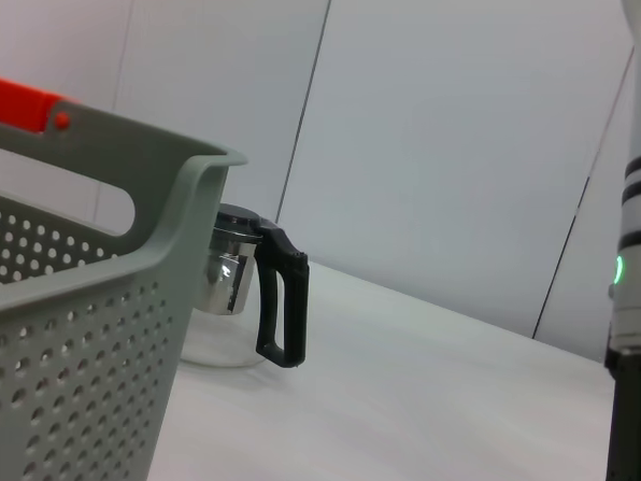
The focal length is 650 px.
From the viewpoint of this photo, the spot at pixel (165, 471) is 379 millimeters away.
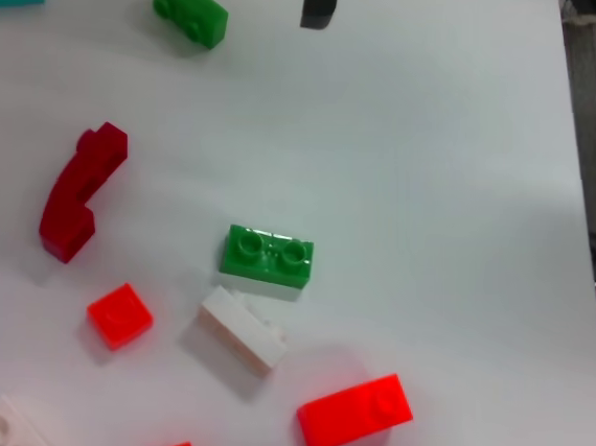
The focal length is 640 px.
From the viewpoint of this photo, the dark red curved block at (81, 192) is 214 millimeters away.
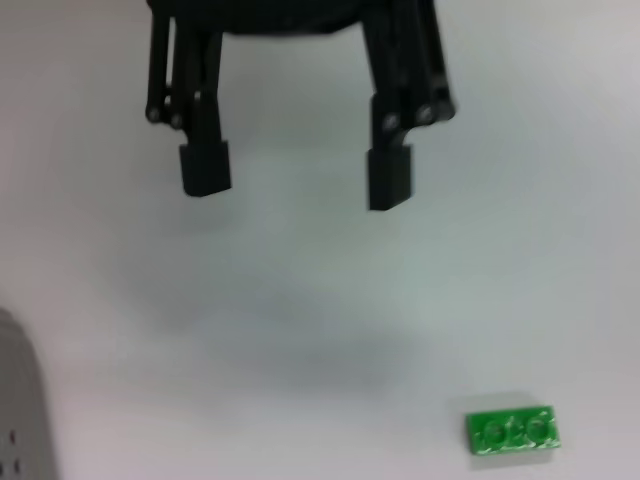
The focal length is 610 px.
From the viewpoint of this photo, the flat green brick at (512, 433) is 230 millimeters away.
